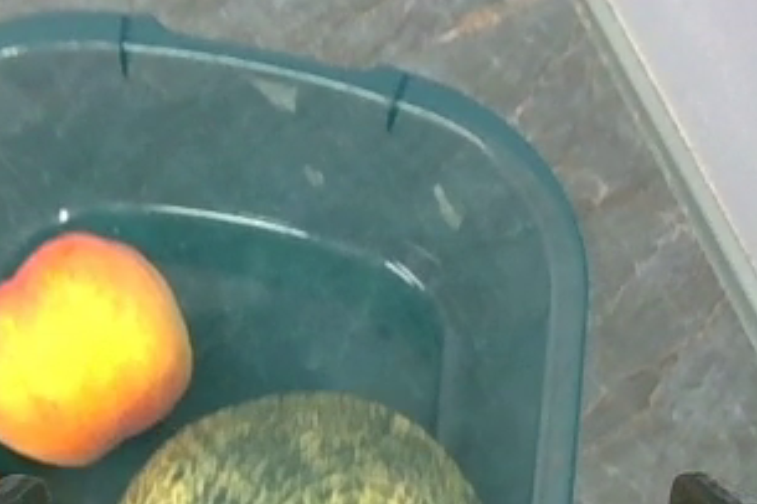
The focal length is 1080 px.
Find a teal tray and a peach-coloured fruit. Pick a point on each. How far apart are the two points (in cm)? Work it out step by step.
Teal tray: at (341, 207), depth ≈ 43.6 cm
Peach-coloured fruit: at (70, 343), depth ≈ 34.6 cm
Difference in the image plane ≈ 10.3 cm
Depth difference = 43.6 - 34.6 = 9.0 cm
Distance = sqrt(difference in the image plane^2 + depth difference^2) = sqrt(10.3^2 + 9.0^2) = 13.7 cm
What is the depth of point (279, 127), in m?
0.400
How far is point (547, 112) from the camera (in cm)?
48.3
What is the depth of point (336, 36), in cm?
48.4
